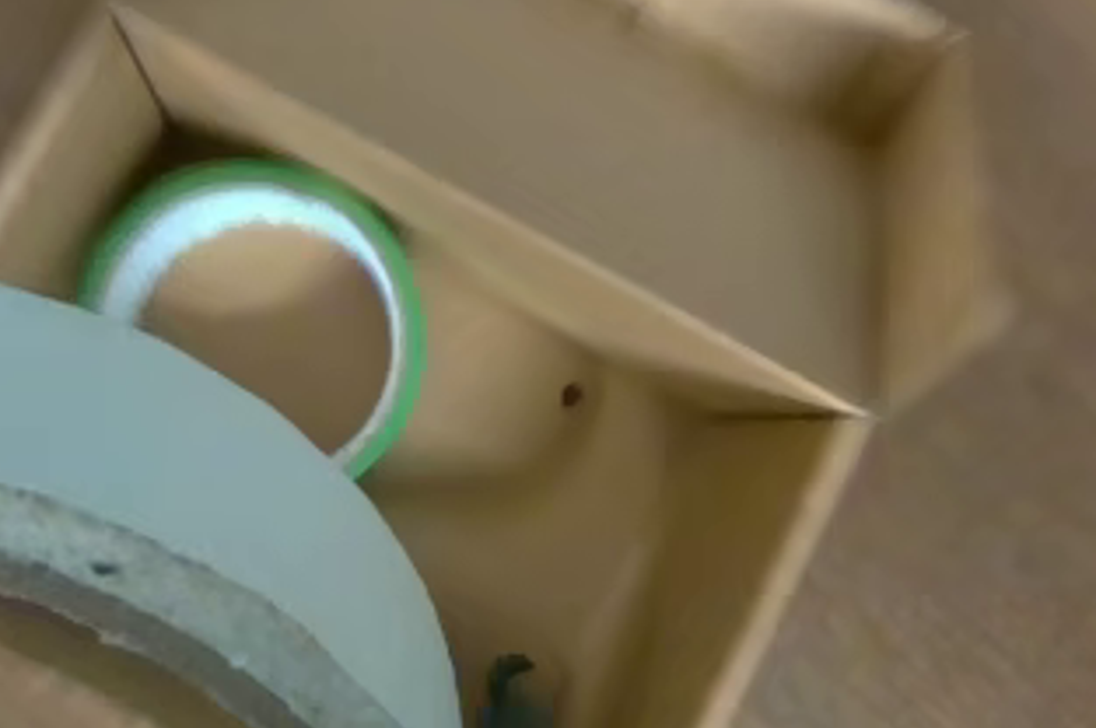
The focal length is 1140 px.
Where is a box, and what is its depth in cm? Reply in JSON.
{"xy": [453, 1], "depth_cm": 31.3}
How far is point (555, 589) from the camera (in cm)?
34.4
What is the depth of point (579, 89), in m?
0.305
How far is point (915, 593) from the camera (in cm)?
35.5
